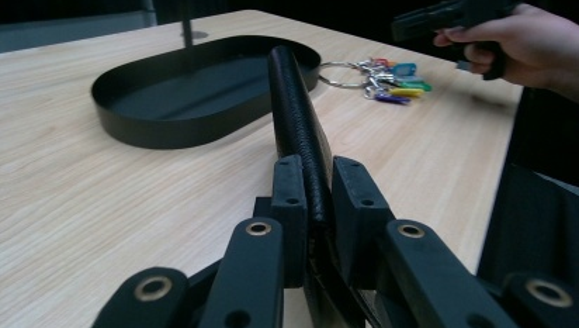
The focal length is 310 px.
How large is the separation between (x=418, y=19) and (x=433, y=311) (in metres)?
0.403

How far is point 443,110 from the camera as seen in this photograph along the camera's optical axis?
0.392 metres

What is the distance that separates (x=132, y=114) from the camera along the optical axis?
1.041ft

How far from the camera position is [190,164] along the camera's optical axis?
265 mm

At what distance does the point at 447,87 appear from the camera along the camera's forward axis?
1.488 ft

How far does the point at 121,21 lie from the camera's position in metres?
1.654

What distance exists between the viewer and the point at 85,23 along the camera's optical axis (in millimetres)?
1550

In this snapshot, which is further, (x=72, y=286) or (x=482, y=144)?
(x=482, y=144)

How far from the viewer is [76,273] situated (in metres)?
0.176

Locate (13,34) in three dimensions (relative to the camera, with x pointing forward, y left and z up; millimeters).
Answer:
(1357, 1243, 582)

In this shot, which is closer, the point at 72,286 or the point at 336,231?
the point at 336,231

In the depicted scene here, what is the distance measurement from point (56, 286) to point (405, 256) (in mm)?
195

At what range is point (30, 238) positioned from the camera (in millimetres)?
191

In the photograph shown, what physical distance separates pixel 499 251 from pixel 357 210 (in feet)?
0.779

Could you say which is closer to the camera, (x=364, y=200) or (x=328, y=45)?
(x=364, y=200)

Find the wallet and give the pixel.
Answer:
(294, 102)

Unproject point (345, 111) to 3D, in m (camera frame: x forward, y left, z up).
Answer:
(0.365, -0.066, 0.062)

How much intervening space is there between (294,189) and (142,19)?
1.998 m
